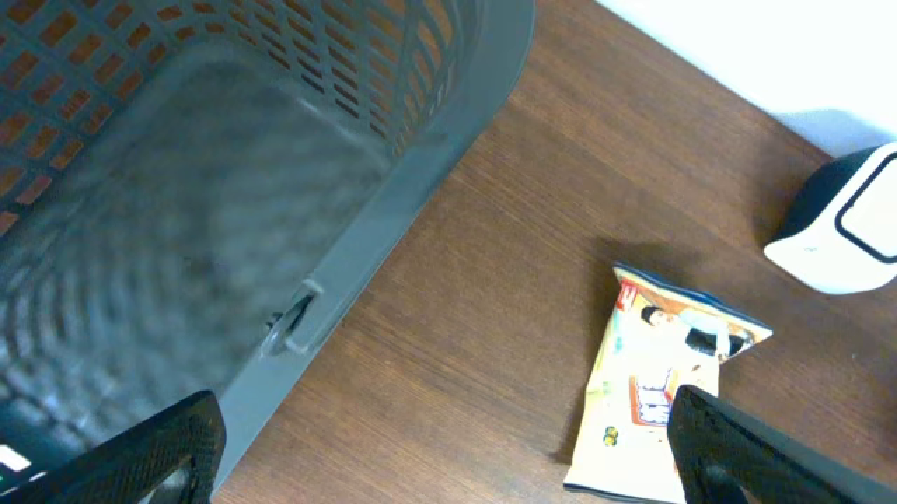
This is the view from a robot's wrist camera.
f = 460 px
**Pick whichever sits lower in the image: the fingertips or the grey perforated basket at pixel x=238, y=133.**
the fingertips

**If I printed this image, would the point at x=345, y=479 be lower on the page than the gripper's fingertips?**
yes

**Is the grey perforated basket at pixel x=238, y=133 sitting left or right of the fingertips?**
left

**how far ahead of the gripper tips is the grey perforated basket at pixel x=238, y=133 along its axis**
~0.33 m

